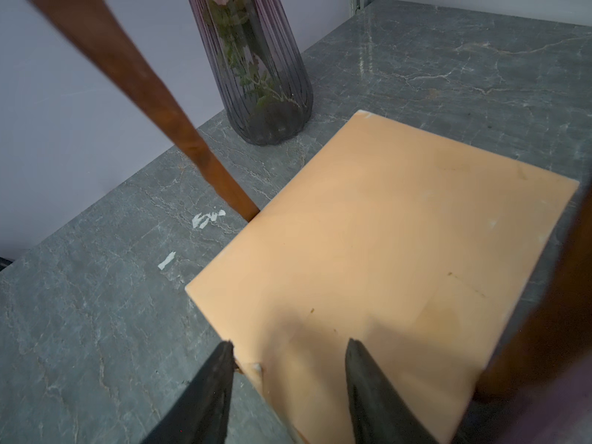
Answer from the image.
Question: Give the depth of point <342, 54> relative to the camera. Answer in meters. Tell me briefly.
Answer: Around 0.357 m.

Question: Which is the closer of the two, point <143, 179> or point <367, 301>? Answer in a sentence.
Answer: Point <367, 301> sits closer.

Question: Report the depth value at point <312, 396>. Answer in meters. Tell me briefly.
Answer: About 0.101 m from the camera.

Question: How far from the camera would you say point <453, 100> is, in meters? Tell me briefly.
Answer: 0.257 m or so.

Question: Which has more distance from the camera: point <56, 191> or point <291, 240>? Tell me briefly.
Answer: Looks like point <56, 191>.

